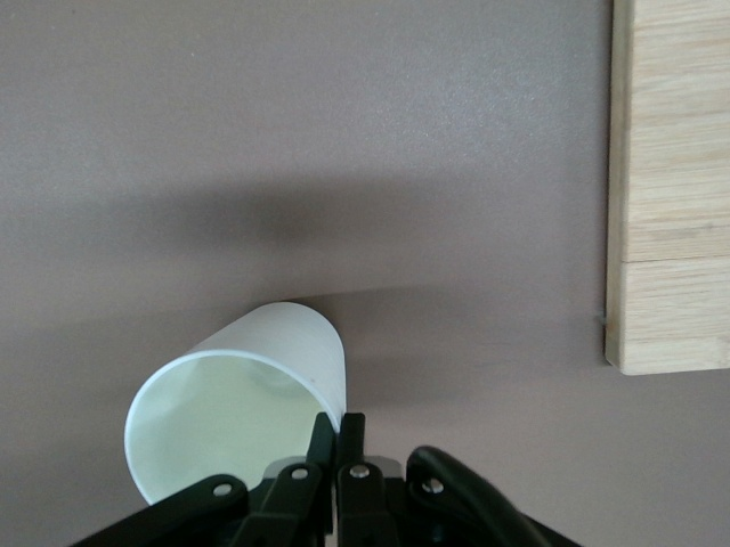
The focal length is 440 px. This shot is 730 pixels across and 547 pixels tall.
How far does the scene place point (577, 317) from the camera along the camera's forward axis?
0.695 ft

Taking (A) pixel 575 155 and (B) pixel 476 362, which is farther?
(B) pixel 476 362

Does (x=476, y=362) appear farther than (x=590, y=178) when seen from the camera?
Yes

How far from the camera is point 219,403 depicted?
19.4cm

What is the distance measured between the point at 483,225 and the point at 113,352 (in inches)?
7.63

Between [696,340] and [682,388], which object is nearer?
[696,340]

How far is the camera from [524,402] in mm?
224

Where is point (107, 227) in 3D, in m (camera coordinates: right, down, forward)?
(-0.123, -0.023, 0.208)

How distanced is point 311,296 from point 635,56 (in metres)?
0.17

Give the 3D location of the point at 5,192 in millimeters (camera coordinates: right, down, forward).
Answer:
(-170, -39, 205)

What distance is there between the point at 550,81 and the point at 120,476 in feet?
0.96

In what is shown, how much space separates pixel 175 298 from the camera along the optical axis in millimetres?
215

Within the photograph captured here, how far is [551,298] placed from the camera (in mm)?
210

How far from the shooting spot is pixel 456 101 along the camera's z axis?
0.19 m

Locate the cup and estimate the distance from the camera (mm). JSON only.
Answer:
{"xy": [233, 409], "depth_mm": 199}

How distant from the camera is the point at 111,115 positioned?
19.5cm

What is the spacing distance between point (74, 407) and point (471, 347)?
0.21 metres

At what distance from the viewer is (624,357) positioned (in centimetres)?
20.2
